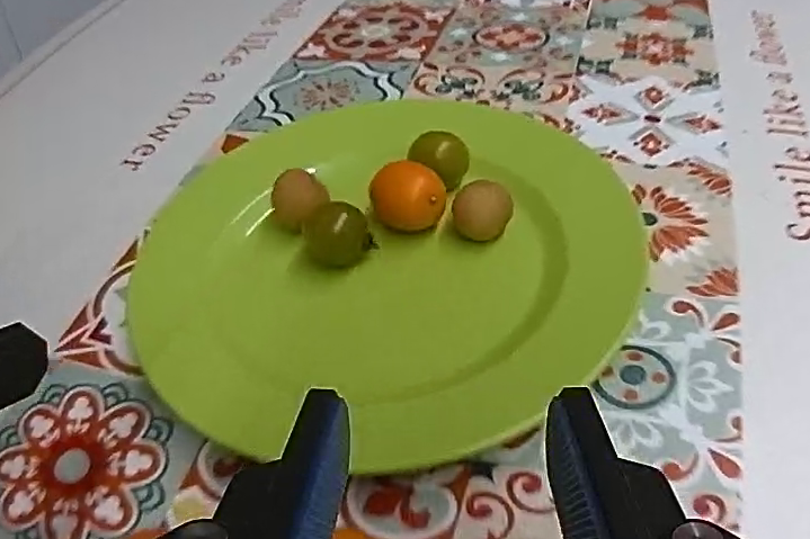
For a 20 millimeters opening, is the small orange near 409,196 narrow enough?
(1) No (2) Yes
1
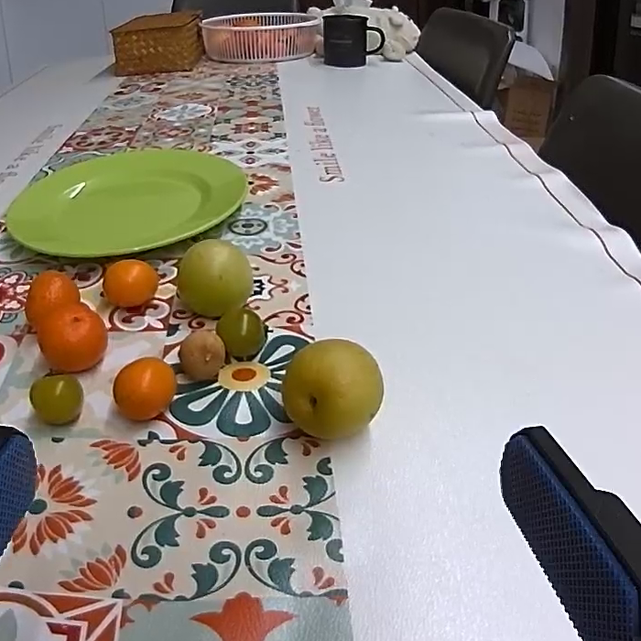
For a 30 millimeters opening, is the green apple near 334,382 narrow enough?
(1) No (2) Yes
1
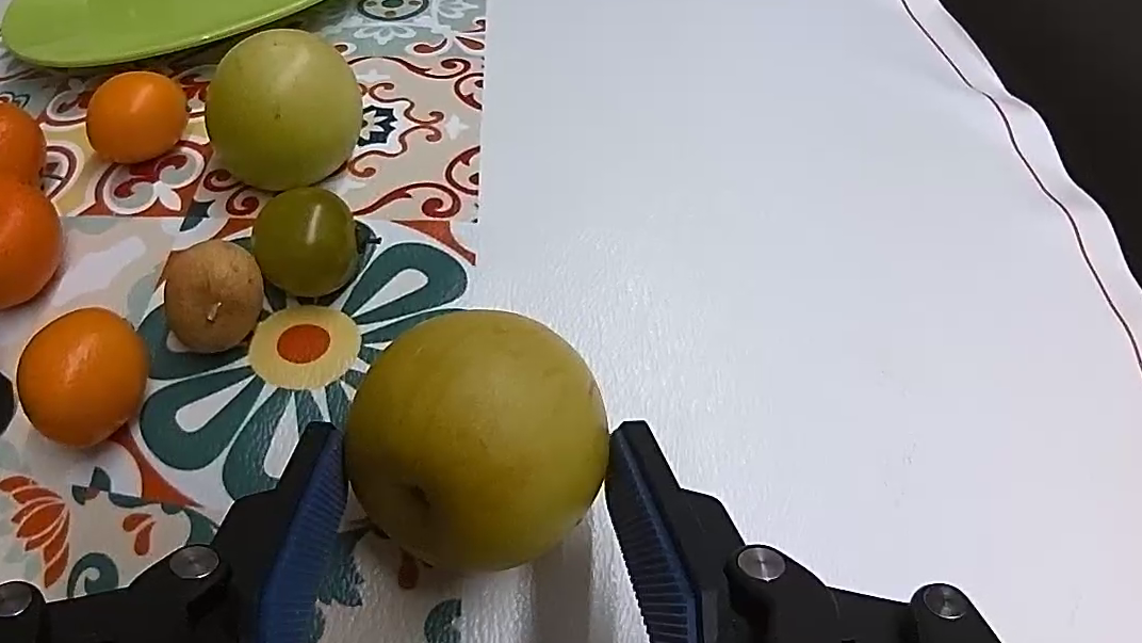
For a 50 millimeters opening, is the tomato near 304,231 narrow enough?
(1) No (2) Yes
2
